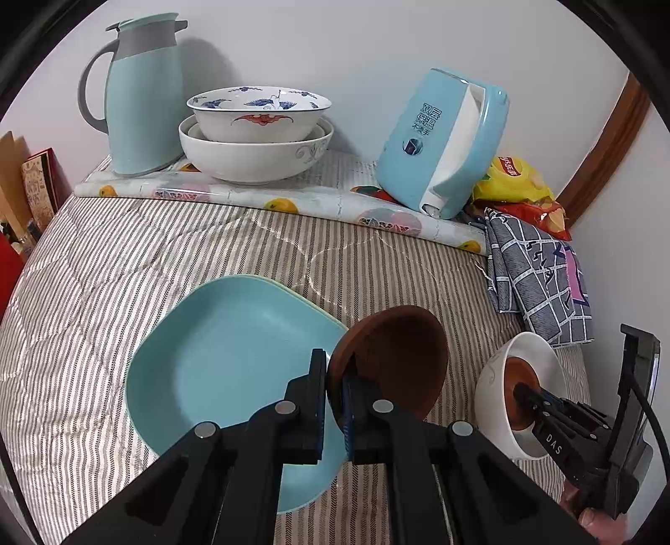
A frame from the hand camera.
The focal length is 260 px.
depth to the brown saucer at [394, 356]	130 mm
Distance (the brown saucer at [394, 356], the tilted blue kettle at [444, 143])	253 mm
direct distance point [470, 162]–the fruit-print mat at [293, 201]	188 mm
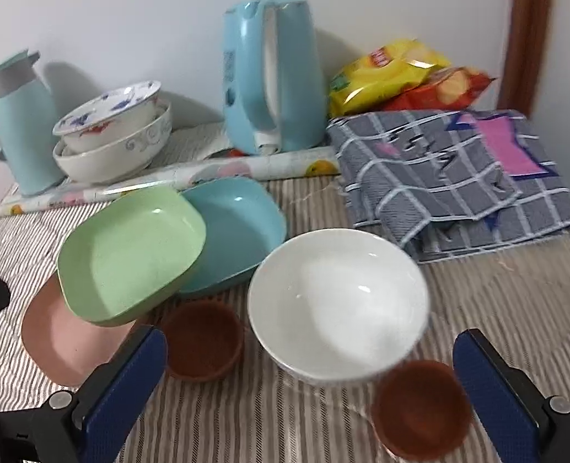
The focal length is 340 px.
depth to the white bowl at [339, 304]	257 mm
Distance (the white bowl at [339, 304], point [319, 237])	54 mm
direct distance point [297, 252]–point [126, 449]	210 mm
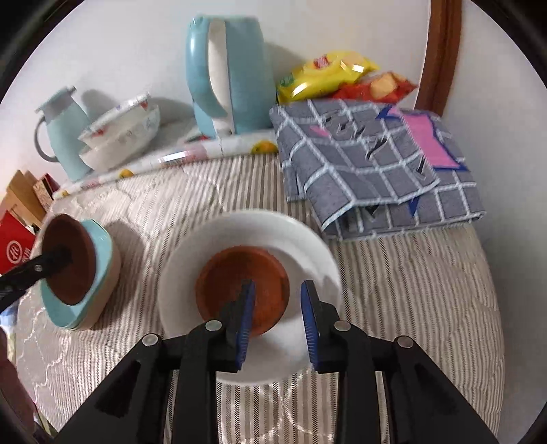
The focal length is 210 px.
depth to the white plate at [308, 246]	145 mm
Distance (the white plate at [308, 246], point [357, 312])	80 mm
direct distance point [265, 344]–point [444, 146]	318 mm
